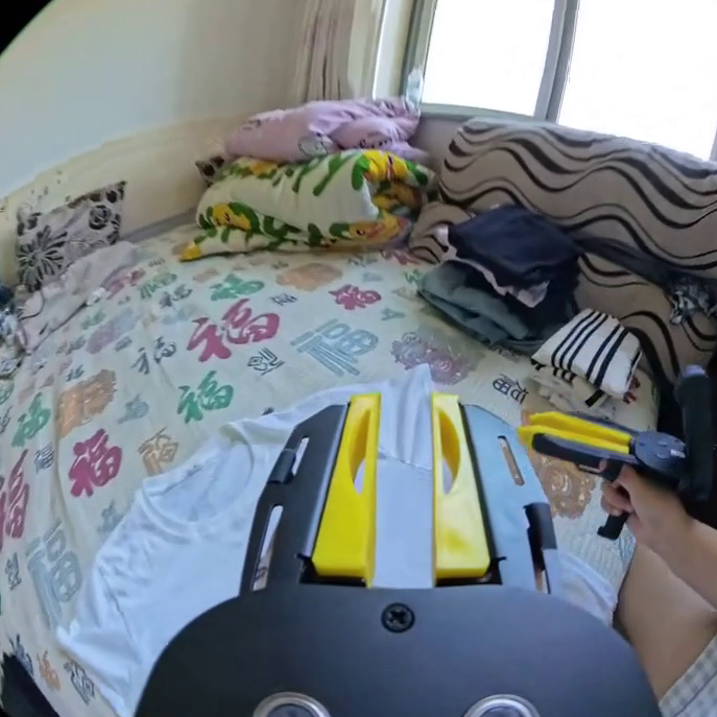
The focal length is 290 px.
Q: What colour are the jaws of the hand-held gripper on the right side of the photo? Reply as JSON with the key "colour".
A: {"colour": "yellow"}
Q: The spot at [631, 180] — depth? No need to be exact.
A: 44 centimeters
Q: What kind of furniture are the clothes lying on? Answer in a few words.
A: A bed
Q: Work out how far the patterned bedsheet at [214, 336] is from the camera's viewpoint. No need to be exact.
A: 61 centimeters
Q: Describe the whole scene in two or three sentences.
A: A white t-shirt is spread out on a bed whose cover is printed with colourful Chinese characters, with a black and yellow gripper in the foreground. Folded dark and striped clothes sit on the right beside a wavy-patterned backrest, and bedding is piled up near the window. A person's hand on the right holds another black and yellow gripper.
